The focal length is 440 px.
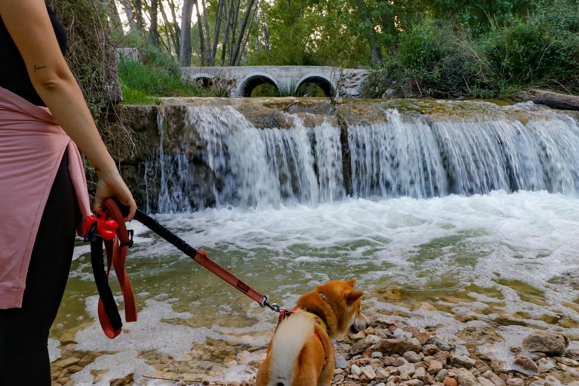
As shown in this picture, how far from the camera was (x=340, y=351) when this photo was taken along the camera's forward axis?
2.68m

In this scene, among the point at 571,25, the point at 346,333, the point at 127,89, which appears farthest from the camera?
the point at 571,25

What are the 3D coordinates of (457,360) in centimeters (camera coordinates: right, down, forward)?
(99, 98, 245)

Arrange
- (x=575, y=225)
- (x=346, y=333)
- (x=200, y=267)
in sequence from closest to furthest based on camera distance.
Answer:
(x=346, y=333) < (x=200, y=267) < (x=575, y=225)

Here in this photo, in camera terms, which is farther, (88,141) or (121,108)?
(121,108)

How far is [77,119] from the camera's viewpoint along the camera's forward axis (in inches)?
57.2

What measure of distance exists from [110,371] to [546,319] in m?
2.96

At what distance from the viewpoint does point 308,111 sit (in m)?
8.14

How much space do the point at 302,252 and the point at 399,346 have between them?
2527 millimetres

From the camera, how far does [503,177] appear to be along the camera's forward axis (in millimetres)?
7671

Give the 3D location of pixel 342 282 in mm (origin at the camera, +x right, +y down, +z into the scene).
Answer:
(258, 420, 2024)

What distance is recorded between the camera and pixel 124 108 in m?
6.74

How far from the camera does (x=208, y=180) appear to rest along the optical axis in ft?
24.0

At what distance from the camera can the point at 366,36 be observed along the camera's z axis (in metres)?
16.4

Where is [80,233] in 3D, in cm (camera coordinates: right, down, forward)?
(-72, 14, 164)

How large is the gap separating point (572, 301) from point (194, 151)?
565 cm

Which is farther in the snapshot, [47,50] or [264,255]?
[264,255]

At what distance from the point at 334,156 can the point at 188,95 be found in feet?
17.0

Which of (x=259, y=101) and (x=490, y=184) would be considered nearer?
(x=490, y=184)

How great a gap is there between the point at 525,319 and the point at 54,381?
309 centimetres

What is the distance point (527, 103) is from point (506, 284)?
24.2 feet

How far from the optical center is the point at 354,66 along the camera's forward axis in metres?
18.4

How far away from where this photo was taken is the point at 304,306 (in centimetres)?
200
